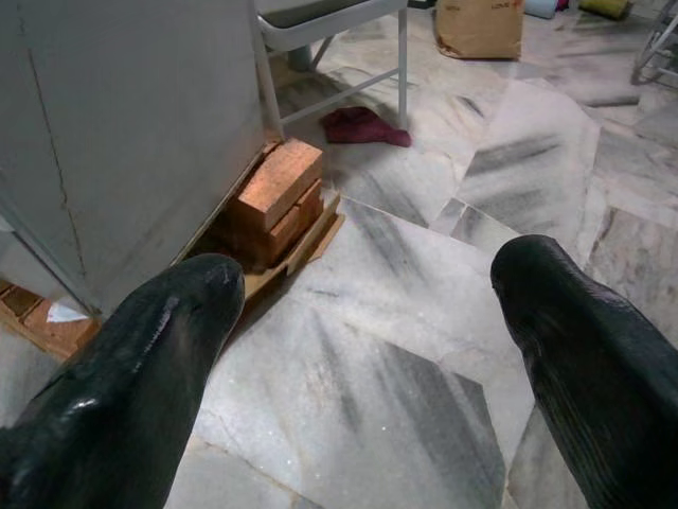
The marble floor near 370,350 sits 33 in from the camera.
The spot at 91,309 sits 22 in from the camera.
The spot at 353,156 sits 45 in from the camera.
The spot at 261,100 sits 33 in from the camera.
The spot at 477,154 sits 46 in from the camera.
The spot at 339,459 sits 28 in from the camera.
